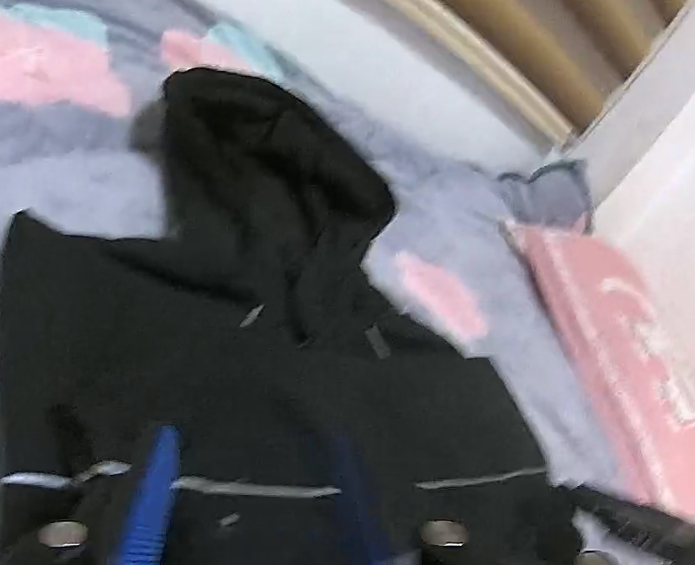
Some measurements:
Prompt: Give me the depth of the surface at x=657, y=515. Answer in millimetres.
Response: 275 millimetres

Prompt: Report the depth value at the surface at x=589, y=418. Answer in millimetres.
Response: 728 millimetres

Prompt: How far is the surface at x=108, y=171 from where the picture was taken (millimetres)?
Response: 393 millimetres

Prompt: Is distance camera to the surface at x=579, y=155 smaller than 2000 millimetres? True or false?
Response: true

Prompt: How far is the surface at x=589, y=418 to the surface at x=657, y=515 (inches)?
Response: 19.2 inches

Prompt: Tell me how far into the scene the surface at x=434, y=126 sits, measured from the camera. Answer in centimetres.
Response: 107.8 centimetres

